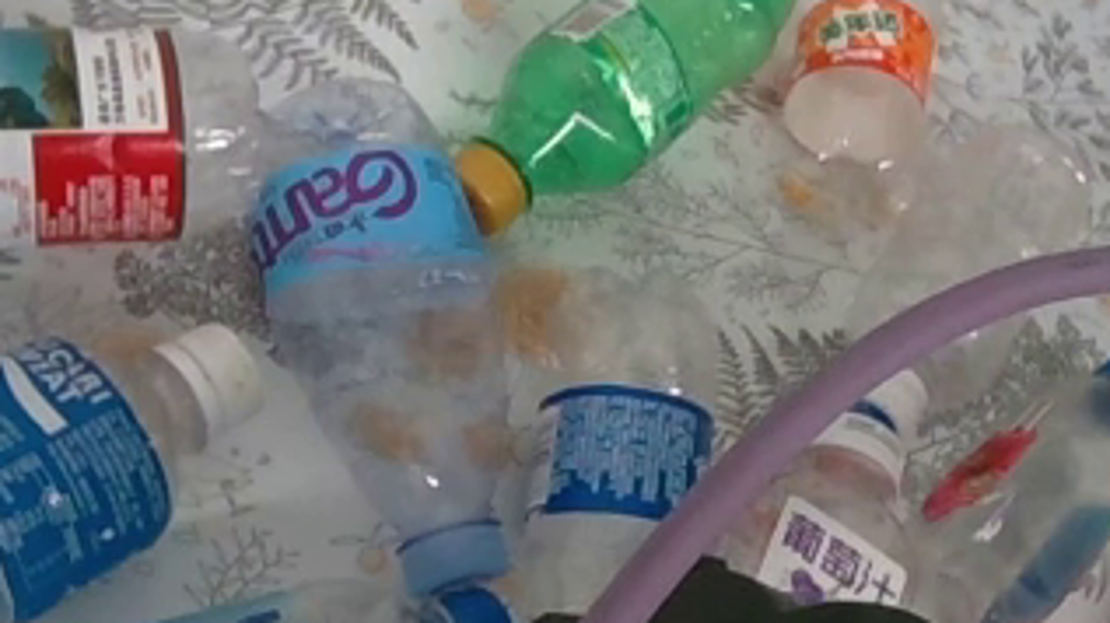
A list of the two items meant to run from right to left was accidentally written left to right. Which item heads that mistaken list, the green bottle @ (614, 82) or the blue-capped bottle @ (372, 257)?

the blue-capped bottle

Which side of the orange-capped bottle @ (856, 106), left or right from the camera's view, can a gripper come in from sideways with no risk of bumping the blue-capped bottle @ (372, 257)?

right

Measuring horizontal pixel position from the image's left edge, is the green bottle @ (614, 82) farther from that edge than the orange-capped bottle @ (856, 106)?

no

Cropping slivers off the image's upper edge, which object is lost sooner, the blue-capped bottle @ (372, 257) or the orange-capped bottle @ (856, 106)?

the orange-capped bottle

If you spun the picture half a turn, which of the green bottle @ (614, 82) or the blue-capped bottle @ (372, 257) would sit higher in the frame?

the blue-capped bottle

